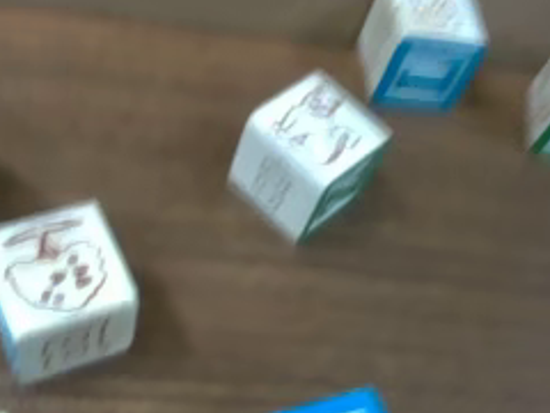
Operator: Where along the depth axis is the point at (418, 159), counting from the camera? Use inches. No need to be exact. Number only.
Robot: 10
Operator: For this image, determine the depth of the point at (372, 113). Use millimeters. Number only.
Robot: 264
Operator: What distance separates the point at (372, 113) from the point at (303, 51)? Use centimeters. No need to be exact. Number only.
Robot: 3
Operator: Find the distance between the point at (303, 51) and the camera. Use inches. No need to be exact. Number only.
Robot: 11
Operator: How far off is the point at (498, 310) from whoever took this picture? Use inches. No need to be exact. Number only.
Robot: 9
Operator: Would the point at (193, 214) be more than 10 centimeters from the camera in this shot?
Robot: Yes.
